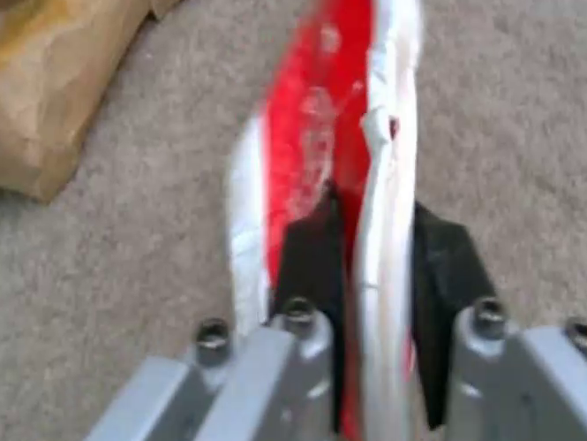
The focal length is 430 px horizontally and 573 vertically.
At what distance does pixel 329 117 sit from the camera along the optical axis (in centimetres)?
15.0

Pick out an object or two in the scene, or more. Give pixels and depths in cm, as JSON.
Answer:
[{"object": "crumpled tan paper strip", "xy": [22, 51], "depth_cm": 16.0}, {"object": "flattened red-and-white carton", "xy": [349, 140], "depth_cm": 13.4}]

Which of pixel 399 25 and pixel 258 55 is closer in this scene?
pixel 399 25

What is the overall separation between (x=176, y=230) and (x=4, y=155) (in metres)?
0.061

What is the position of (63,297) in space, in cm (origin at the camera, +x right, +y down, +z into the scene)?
(-7.9, 2.0, 15.4)

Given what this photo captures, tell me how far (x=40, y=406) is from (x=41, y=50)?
9.4 cm

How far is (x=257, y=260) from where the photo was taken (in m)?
0.149

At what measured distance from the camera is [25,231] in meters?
0.161

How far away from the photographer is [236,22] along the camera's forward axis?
0.726 ft

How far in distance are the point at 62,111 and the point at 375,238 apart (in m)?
0.131

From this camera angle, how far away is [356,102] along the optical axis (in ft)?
0.434

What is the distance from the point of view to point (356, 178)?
12.3cm

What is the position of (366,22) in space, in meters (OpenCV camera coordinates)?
(0.023, -0.047, 0.133)

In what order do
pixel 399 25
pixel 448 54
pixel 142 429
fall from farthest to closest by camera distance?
pixel 448 54, pixel 399 25, pixel 142 429

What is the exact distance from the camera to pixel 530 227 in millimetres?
201

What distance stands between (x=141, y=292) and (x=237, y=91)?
84 millimetres

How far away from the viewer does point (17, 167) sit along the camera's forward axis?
16.1 cm
